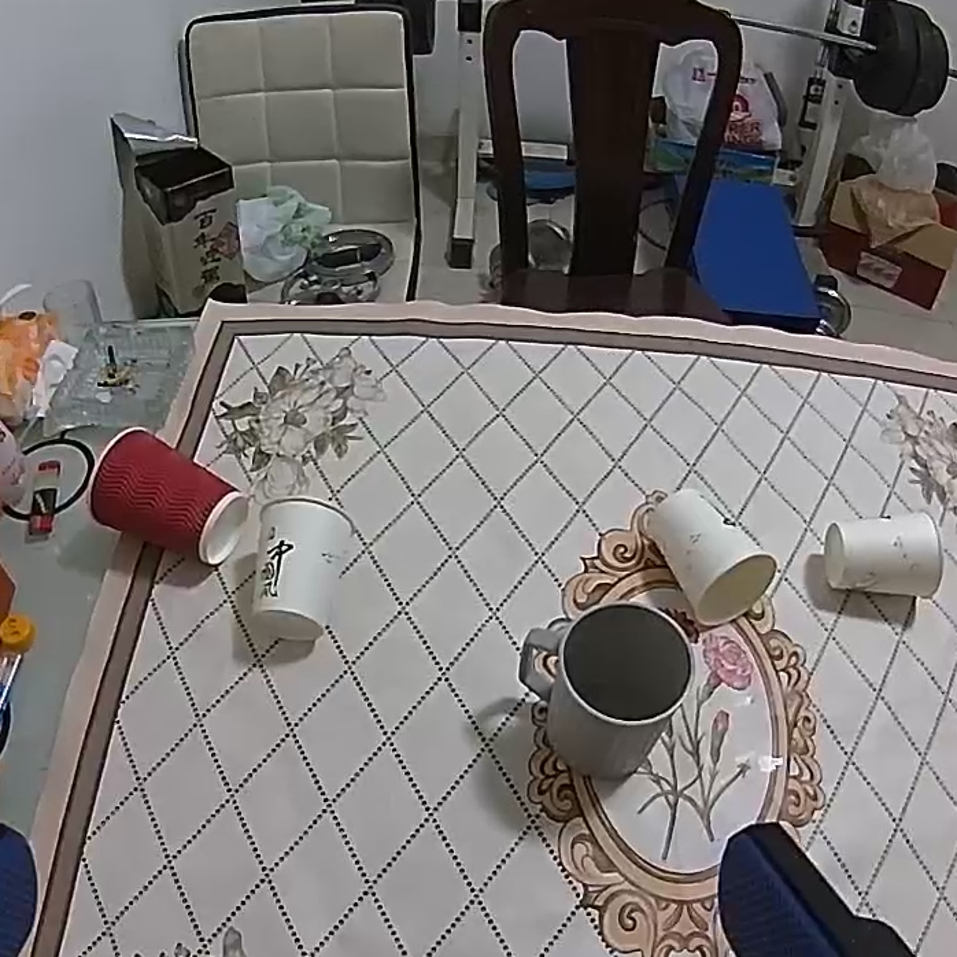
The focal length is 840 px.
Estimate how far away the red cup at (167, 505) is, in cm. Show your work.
Physical span ≈ 7.0 cm
Endpoints: (154, 541), (186, 457)
Apparent span = √((186 − 154)² + (541 − 457)²) = 90 px
Depth = focal length × physical span ÷ apparent span = 840 × 7.0 ÷ 90 = 65.3 cm
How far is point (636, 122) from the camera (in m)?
1.16
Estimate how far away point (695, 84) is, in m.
1.76
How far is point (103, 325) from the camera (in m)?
0.82
